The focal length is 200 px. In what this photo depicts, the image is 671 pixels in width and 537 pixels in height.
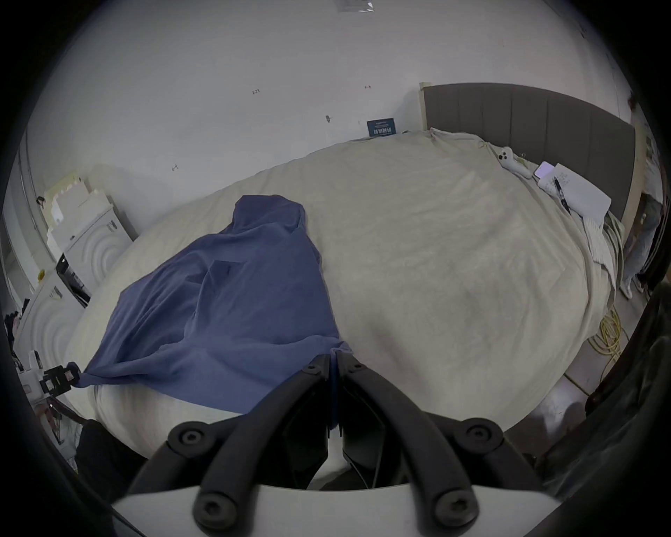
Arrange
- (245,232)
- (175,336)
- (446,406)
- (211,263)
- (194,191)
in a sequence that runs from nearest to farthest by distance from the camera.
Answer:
(446,406)
(175,336)
(211,263)
(245,232)
(194,191)

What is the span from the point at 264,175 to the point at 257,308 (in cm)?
79.8

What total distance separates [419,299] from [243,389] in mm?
212

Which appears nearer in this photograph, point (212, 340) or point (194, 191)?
point (212, 340)

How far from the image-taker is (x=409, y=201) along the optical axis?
0.356m

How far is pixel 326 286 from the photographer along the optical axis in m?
0.252

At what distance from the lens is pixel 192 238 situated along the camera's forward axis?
1.558 feet

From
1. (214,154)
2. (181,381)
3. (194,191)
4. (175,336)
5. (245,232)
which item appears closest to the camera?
(181,381)

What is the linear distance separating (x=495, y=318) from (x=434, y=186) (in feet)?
1.069

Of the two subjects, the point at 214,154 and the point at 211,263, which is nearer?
the point at 211,263

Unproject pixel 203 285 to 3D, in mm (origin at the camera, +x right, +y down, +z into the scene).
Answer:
(-207, 26, 267)

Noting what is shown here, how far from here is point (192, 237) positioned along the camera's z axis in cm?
48.3

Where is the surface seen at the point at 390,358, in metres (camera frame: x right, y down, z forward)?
(0.051, 0.084, 0.170)

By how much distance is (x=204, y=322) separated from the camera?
0.234 m

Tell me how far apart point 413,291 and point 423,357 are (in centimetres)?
8.0

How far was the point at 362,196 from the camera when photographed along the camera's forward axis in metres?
0.408

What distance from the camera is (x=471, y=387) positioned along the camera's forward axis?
127 millimetres

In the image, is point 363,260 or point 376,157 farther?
point 376,157

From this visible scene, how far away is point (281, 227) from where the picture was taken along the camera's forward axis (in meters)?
0.346

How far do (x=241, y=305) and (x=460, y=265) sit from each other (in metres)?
0.293

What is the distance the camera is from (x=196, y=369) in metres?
0.183

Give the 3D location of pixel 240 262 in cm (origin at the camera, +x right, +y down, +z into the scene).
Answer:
(-15.7, -1.0, 30.4)

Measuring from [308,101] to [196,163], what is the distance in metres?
0.750
